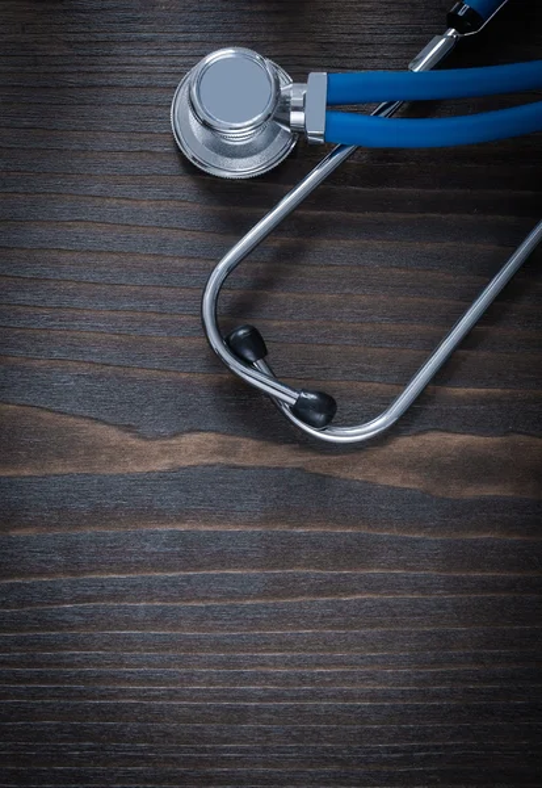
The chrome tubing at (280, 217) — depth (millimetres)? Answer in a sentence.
It's about 527 mm away.
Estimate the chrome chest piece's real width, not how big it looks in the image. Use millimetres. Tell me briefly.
Around 46 mm across.
